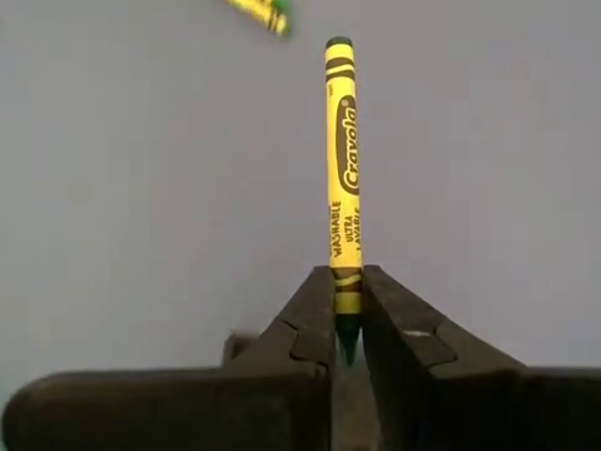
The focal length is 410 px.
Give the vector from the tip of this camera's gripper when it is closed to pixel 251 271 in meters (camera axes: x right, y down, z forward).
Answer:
(-0.044, 0.011, 0.153)

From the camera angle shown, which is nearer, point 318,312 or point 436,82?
point 318,312

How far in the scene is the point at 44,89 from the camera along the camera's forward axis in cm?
27.0

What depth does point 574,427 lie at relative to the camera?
0.116 feet

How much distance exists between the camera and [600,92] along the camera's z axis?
249 millimetres

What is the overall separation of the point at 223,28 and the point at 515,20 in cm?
18.5

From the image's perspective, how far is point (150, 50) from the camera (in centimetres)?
26.5

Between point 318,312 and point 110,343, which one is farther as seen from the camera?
point 110,343

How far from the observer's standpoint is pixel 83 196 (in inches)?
10.57

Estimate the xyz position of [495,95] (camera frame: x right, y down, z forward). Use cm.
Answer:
(12.2, -8.1, 25.3)

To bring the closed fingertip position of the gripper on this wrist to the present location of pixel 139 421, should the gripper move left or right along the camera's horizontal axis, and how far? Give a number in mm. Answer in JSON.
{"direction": "left", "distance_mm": 27}

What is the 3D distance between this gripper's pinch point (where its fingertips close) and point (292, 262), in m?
0.153

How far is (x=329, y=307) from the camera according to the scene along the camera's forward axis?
0.267ft

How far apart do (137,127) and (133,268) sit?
92mm

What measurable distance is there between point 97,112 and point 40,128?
40mm

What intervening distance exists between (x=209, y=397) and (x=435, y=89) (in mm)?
259

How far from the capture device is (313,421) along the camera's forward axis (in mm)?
49

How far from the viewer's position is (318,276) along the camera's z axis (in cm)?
9.9

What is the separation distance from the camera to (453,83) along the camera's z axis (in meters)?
0.254

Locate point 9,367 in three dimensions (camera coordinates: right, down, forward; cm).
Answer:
(-19.2, 9.4, 27.2)

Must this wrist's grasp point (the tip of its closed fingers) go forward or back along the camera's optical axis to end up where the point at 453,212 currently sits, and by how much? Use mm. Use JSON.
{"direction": "forward", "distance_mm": 146}

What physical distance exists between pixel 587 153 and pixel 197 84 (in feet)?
0.822

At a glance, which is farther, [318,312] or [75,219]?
[75,219]

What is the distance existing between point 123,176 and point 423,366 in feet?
0.825

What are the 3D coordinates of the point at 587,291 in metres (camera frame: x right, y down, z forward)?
(0.180, 0.041, 0.250)
